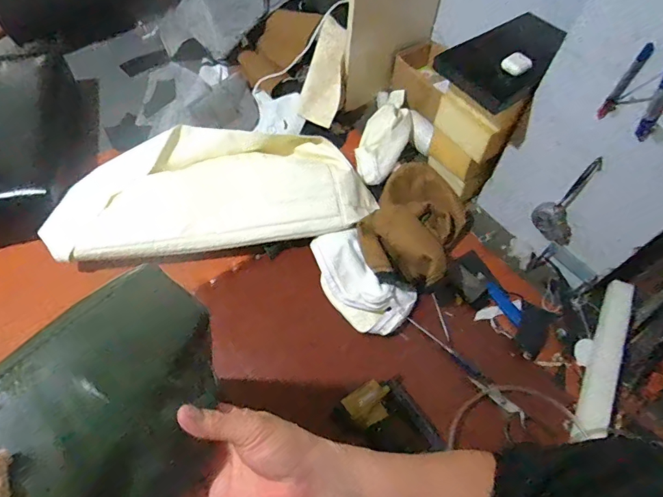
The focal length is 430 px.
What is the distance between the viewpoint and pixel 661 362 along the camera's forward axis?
0.926 metres

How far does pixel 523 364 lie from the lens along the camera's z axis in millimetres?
908

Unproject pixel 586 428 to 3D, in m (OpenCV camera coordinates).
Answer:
(0.480, 0.341, 0.814)

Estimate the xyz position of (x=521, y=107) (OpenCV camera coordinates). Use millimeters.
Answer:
(368, -273, 835)

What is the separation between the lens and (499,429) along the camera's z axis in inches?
31.75

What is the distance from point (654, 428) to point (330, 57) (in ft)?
3.621

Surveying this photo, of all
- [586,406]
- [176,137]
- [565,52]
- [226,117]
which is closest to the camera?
[565,52]

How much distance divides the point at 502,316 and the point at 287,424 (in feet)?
2.271

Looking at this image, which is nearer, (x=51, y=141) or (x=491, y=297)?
(x=491, y=297)

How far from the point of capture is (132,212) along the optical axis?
914mm

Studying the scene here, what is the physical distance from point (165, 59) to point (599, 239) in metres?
1.268

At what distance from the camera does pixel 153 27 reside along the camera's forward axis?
4.444 ft

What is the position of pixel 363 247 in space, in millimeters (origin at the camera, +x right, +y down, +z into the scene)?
(70, -1, 933)

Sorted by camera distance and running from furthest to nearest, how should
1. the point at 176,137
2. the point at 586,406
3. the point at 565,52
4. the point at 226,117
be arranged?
the point at 226,117 > the point at 176,137 > the point at 586,406 > the point at 565,52

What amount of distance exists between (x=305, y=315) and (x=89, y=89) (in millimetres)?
879

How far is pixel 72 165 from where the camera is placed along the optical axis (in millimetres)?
1075

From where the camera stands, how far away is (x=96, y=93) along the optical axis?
1184mm

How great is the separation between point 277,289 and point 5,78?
849 millimetres

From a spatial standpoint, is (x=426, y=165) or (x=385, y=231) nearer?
(x=385, y=231)

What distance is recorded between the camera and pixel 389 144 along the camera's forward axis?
3.606 feet

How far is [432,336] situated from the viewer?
2.952ft

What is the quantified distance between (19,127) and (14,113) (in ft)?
0.124

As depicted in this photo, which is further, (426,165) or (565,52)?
(426,165)
